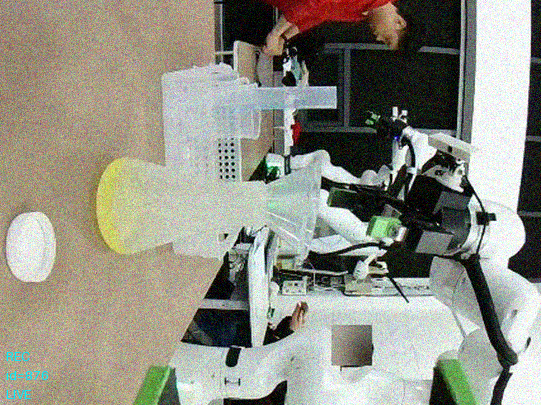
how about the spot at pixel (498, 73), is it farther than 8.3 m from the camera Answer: No.
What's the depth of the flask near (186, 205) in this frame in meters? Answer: 0.44
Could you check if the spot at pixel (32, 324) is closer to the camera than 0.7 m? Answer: Yes.
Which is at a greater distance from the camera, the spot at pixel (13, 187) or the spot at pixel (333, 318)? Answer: spot at pixel (333, 318)
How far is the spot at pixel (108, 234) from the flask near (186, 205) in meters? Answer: 0.09
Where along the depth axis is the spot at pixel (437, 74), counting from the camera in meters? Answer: 4.33
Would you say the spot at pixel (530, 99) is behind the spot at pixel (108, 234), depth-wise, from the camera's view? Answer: Yes.
